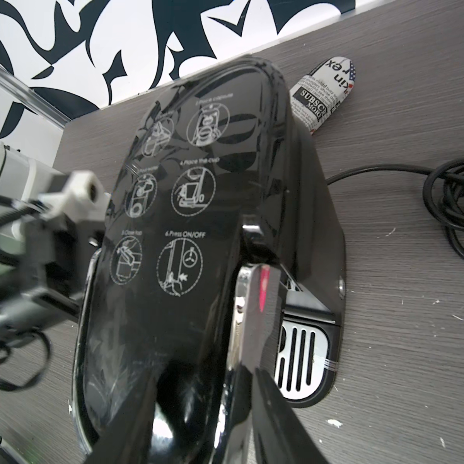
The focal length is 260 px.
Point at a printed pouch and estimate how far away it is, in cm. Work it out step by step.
Location: (327, 91)
Edge pixels: (308, 74), (339, 104)
Size in pixels = sqrt((339 - 308)**2 + (104 - 74)**2) = 43 px
Actual size ~ 5.5 cm
Depth = focal length * actual size / size in pixels = 260 * 5.5 / 43 = 33.3 cm
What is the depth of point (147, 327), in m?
0.099
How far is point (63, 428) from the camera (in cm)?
43.2
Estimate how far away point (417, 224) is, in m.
0.261
